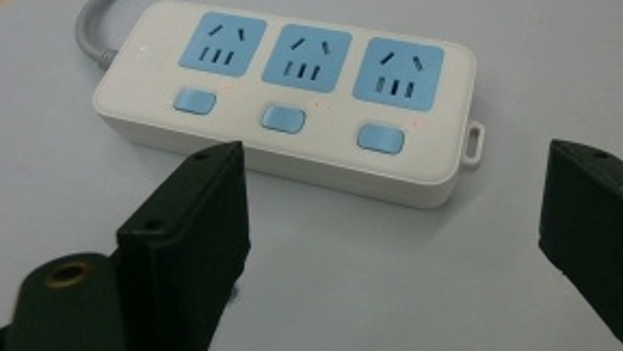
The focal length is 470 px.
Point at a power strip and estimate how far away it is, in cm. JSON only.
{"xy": [340, 100], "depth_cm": 20.0}
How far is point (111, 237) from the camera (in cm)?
21.0
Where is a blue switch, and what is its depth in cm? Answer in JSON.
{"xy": [379, 137], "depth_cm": 19.0}
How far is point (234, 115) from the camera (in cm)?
20.1
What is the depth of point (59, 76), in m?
0.259
